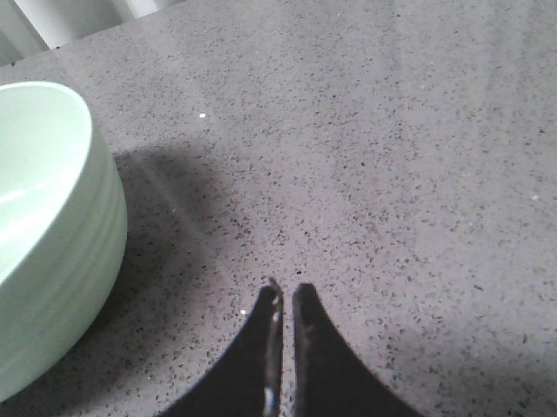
Could you estimate how far the spot at pixel column 117, row 293 is from the camera? Roughly is fine. -> 26 centimetres
checking depth order, the spot at pixel column 249, row 86 or the spot at pixel column 17, row 225 nearer the camera? -> the spot at pixel column 17, row 225
Tell me the distance from the viewpoint to the spot at pixel column 447, row 288. Roughly is fine. -> 21 centimetres
Check if the spot at pixel column 500, row 222 is closer to camera than the spot at pixel column 400, row 122. Return a boolean. -> true
